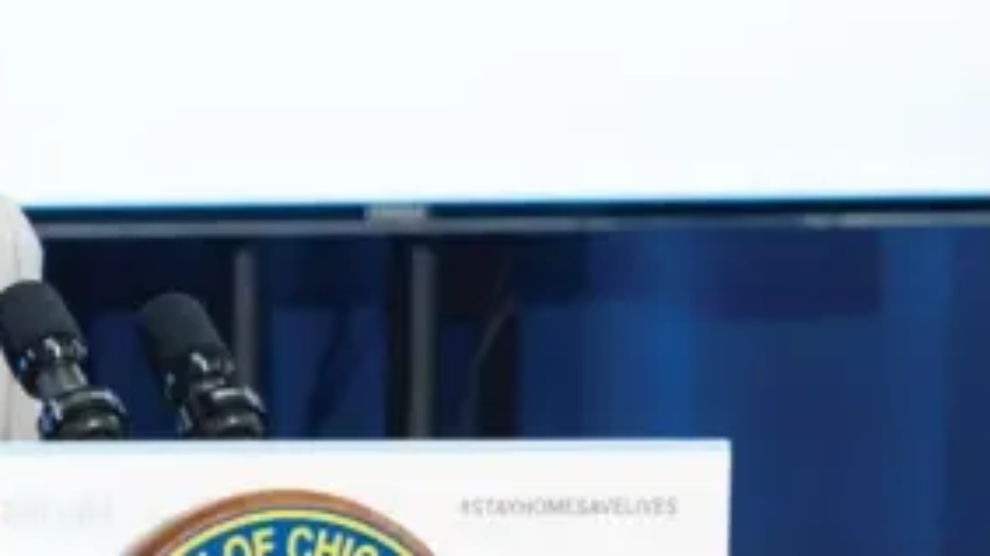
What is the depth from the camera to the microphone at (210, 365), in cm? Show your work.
Opposite edges: (168, 292), (230, 438)
Physical size across the view ≈ 8.7 cm
Size in the image = √((230 - 168)² + (438 - 292)²) = 159 px
Focal length ≈ 9480 px
Distance = focal length × physical size / size in the image = 9480 × 8.7 / 159 = 518.7 cm
